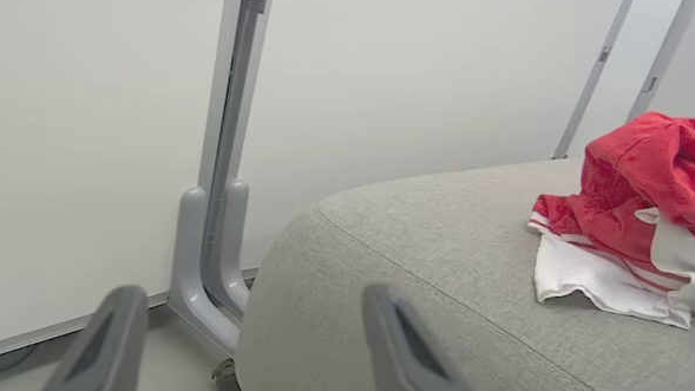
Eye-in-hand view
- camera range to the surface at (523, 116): 137.9 cm
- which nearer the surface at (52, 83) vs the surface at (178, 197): the surface at (52, 83)
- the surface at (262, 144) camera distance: 83.7 cm
